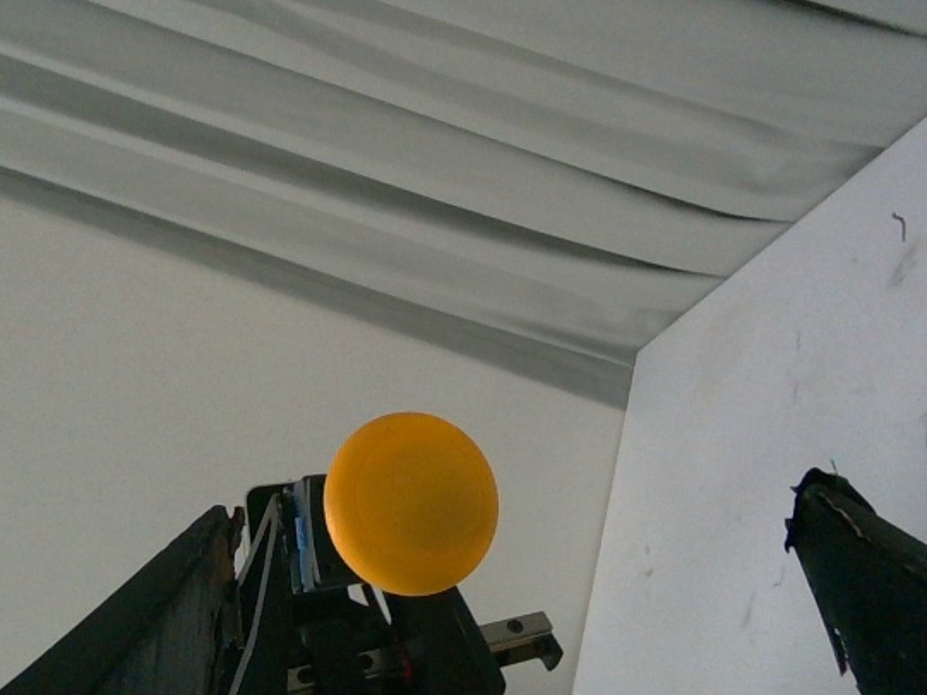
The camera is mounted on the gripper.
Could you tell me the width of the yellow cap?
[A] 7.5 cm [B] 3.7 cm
[B]
